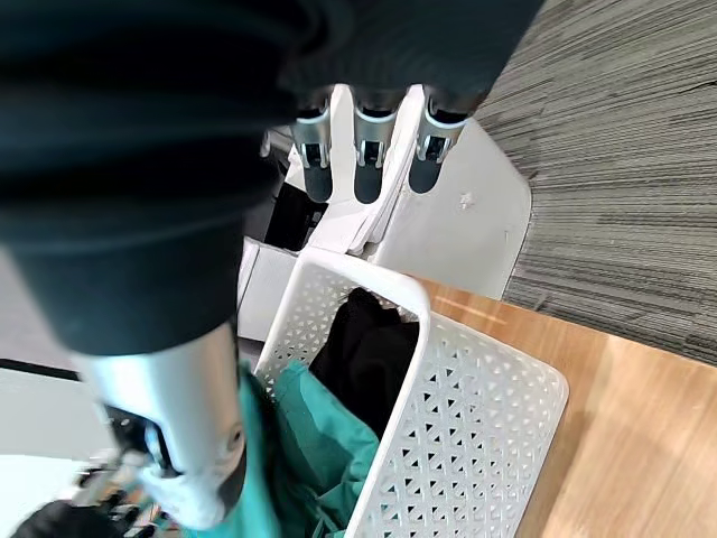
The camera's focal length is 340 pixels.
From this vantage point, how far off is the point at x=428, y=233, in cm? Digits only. 84.1
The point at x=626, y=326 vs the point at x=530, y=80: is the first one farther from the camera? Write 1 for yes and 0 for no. 0
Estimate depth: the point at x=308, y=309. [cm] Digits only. 46.0
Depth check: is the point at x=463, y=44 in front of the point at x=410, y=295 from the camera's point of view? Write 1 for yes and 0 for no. 1
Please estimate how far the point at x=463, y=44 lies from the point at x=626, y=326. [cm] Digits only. 86.9
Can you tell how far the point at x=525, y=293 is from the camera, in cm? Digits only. 94.1
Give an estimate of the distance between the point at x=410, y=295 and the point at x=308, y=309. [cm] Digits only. 26.3
